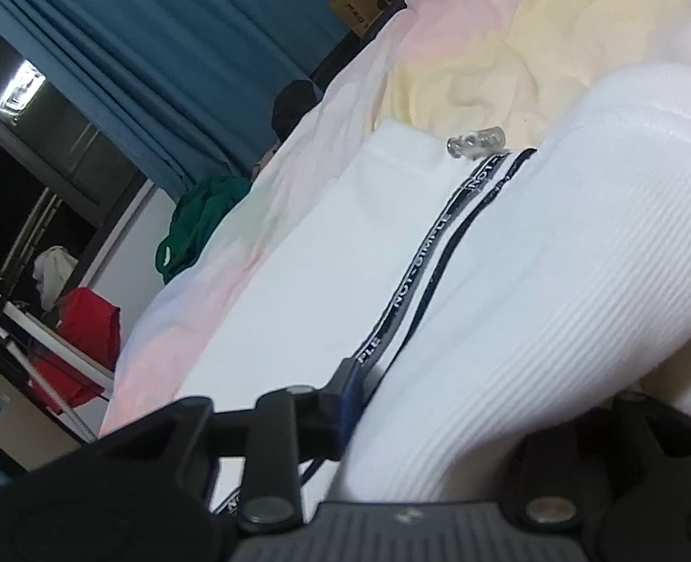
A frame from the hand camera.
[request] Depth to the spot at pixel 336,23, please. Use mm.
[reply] About 1837 millimetres
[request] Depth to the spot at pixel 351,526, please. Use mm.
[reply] About 58 millimetres
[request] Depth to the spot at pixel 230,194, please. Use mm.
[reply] About 1536 millimetres
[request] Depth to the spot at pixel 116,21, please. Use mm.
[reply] About 1533 millimetres
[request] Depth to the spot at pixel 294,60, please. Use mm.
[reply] About 1818 millimetres
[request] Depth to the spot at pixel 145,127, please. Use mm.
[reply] About 1637 millimetres
